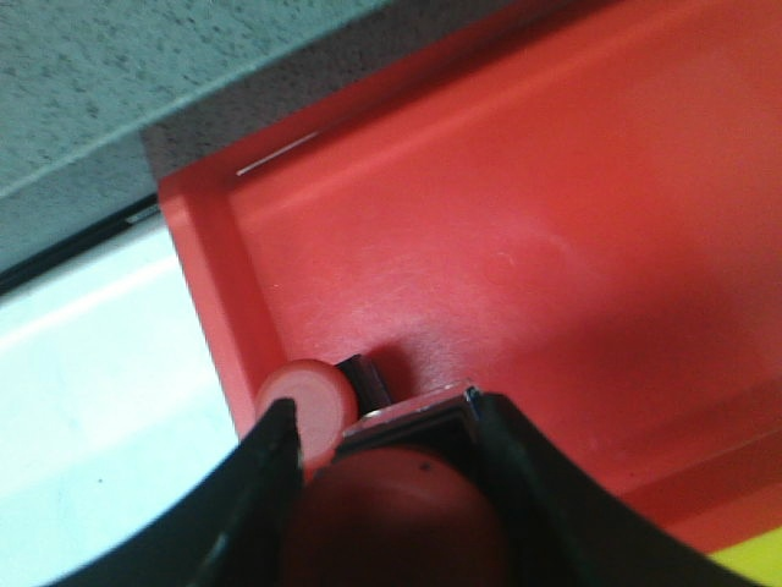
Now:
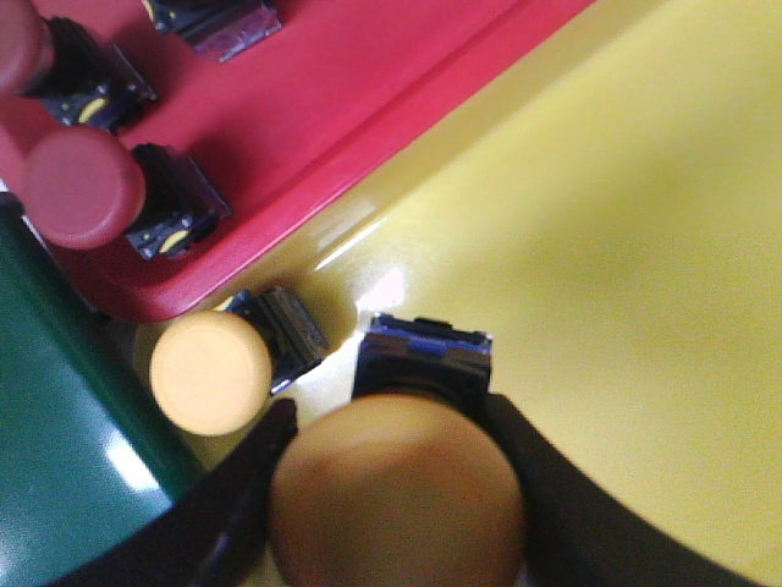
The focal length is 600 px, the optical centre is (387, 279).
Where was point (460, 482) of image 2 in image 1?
moved
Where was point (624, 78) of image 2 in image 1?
out of view
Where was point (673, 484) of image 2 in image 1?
out of view
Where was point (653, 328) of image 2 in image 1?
out of view
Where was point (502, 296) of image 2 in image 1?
out of view
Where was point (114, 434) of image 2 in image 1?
out of view
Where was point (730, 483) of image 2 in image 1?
out of view
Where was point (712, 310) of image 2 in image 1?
out of view
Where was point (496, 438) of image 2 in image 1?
on the gripper
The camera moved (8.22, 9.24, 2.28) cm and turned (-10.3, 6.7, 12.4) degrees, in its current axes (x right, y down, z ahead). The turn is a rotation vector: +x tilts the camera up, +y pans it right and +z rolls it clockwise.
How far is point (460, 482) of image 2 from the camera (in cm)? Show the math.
Same point in image 1: it moved, so can't triangulate
Depth by eye ≈ 8.1 cm
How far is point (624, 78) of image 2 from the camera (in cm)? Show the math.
Same point in image 1: out of view, so can't triangulate
Depth by eye ≈ 24.2 cm
